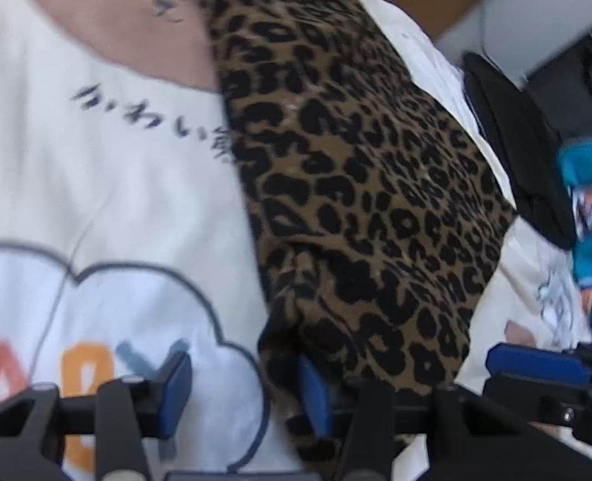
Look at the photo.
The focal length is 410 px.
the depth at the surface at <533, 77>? 78.0 centimeters
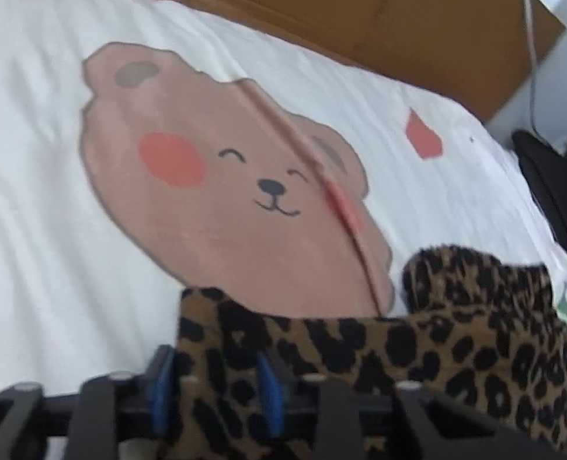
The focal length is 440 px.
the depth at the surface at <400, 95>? 44.8 centimeters
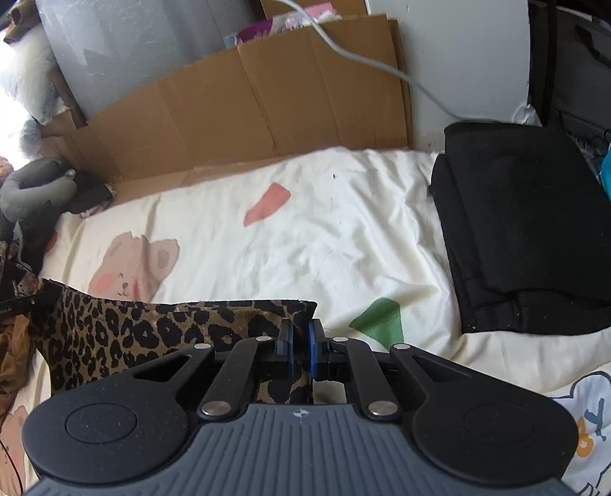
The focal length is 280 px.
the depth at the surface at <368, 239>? 28.9 centimeters
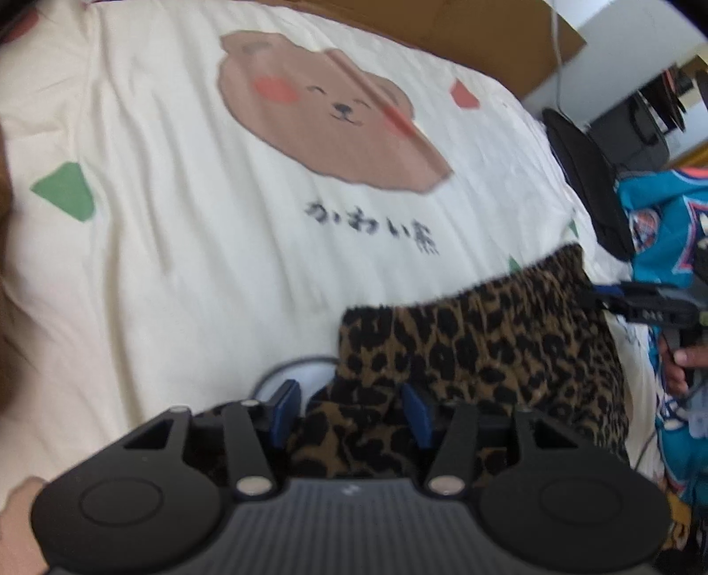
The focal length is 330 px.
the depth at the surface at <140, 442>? 7.2 centimeters
